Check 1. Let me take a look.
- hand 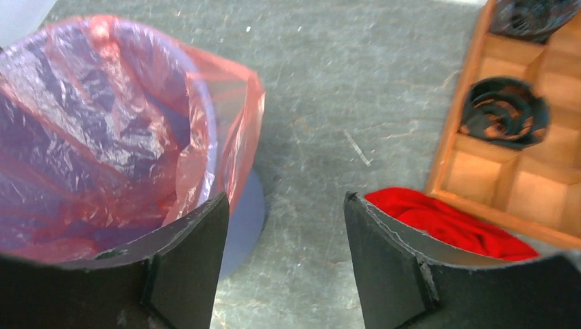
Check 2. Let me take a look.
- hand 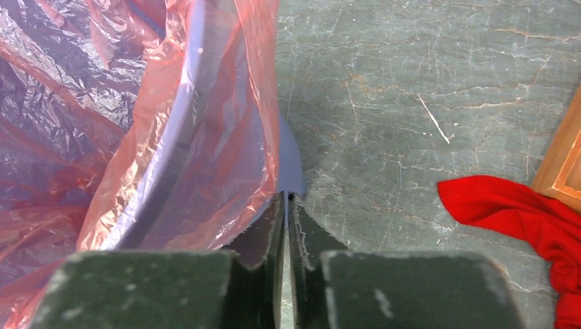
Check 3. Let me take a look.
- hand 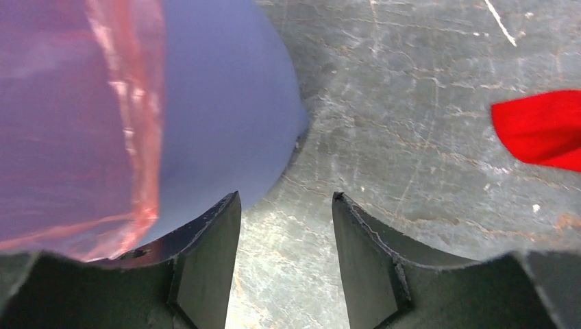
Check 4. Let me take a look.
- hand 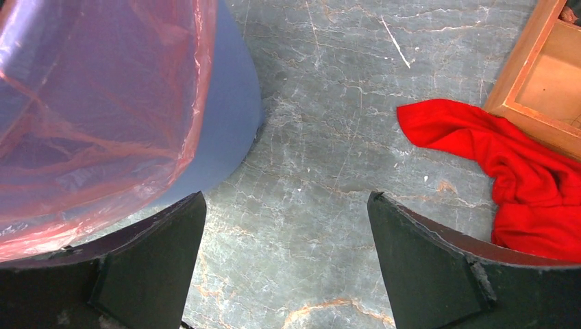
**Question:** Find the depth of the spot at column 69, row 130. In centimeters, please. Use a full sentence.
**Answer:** The spot at column 69, row 130 is at a depth of 9.4 cm.

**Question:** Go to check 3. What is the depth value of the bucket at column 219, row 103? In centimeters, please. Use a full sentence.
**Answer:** The bucket at column 219, row 103 lies at roughly 14.5 cm from the camera.

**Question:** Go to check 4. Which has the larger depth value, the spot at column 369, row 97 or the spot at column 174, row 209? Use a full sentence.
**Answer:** Out of the spot at column 369, row 97 and the spot at column 174, row 209, the one further from the camera is the spot at column 369, row 97.

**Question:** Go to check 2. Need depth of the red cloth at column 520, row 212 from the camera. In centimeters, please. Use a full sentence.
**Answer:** The red cloth at column 520, row 212 sits 26.7 cm from the camera.

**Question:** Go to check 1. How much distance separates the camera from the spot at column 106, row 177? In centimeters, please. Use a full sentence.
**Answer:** Measured from the camera, the spot at column 106, row 177 is 29.6 cm away.

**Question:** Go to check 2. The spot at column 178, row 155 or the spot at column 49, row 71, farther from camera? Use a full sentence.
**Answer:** Seen from the camera, of the spot at column 178, row 155 and the spot at column 49, row 71 the further one is the spot at column 49, row 71.

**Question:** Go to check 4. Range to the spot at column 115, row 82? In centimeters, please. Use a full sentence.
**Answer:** Seen from the camera, the spot at column 115, row 82 lies at a depth of 9.9 cm.

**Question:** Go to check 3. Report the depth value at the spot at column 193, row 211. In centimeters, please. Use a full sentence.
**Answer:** In camera coordinates, the spot at column 193, row 211 has a depth of 14.9 cm.

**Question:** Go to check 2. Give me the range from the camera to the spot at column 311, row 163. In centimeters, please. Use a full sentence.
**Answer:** The camera depth at the spot at column 311, row 163 is 36.6 cm.

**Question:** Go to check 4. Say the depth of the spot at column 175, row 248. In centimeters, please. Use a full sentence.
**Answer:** Measured from the camera, the spot at column 175, row 248 is 11.0 cm away.

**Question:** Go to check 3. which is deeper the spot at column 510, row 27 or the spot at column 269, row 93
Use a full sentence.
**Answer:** When the spot at column 510, row 27 and the spot at column 269, row 93 are compared by camera distance, the farther is the spot at column 510, row 27.

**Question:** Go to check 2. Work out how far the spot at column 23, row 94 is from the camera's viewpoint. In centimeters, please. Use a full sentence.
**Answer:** From the lens, the spot at column 23, row 94 is about 23.9 cm away.

